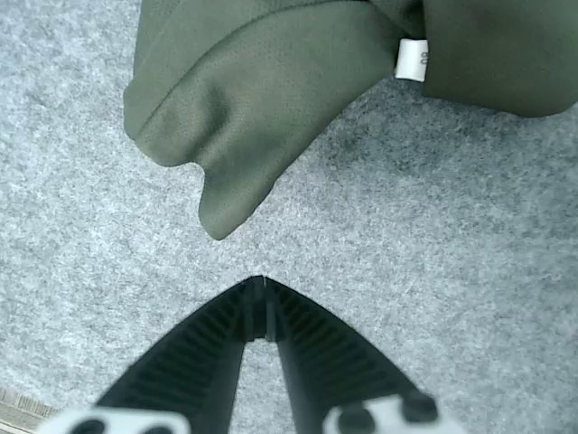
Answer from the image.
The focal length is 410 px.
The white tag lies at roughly 5.4 inches from the camera.
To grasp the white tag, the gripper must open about 0.4 inches.
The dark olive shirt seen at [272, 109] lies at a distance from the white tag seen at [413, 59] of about 2.0 inches.
